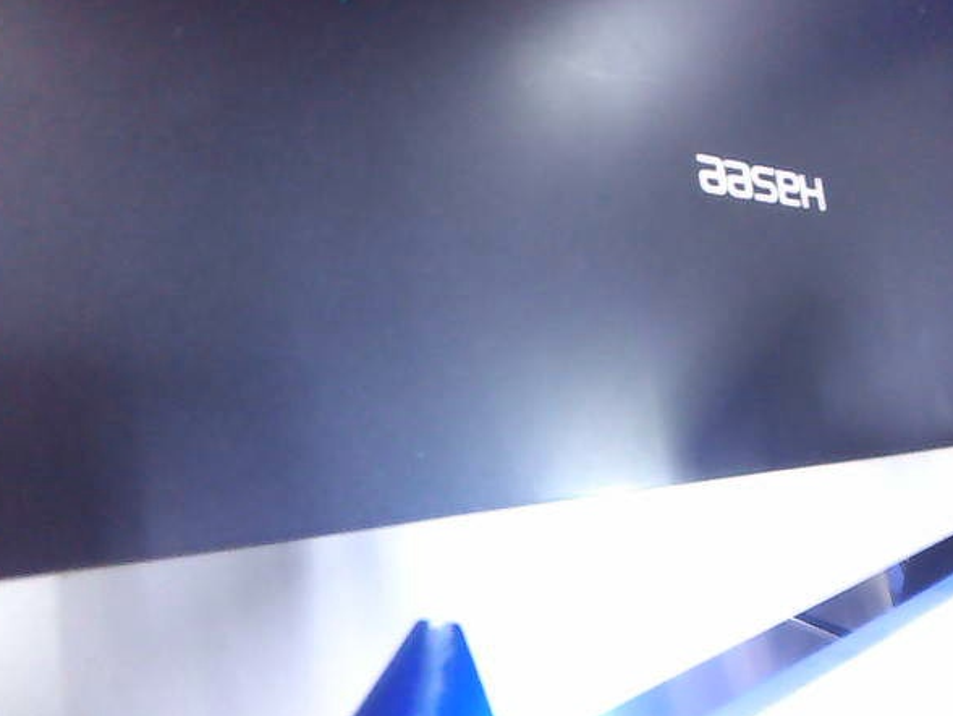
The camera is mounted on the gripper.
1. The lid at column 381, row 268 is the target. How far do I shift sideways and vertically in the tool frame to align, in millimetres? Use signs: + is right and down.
[-13, -28]
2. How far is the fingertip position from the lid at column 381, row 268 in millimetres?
61
